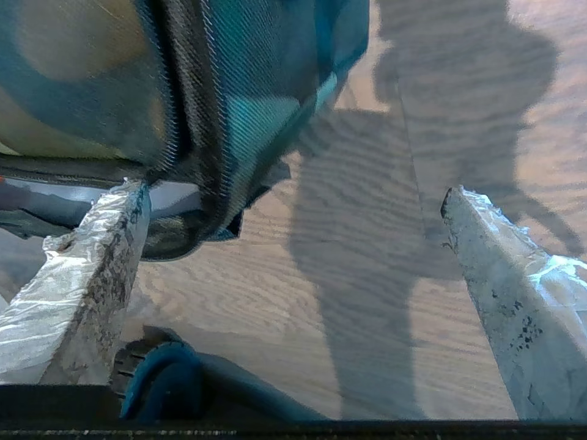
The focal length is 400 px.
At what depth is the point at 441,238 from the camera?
0.980 ft

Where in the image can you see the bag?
(54, 79)

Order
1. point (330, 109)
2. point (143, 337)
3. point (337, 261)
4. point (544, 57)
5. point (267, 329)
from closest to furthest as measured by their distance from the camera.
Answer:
point (544, 57)
point (330, 109)
point (337, 261)
point (267, 329)
point (143, 337)

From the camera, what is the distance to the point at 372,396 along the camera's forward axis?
0.452 meters

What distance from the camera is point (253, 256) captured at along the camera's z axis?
14.95 inches

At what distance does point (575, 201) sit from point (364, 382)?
28.6cm

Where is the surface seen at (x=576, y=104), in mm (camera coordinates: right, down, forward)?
(152, -62, 222)

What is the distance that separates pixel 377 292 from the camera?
1.157 ft

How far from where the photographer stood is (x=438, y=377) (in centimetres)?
39.3

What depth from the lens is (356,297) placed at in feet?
1.200

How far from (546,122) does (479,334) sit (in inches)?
7.37

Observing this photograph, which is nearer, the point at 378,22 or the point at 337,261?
the point at 378,22

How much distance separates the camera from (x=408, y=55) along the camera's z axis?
235 mm

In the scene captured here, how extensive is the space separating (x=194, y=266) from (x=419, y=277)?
22.9 cm

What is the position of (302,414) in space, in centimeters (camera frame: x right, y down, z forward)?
(1.1, 26.0, 52.3)

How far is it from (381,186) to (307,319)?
182 mm

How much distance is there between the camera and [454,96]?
0.240m

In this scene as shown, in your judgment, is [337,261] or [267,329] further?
[267,329]
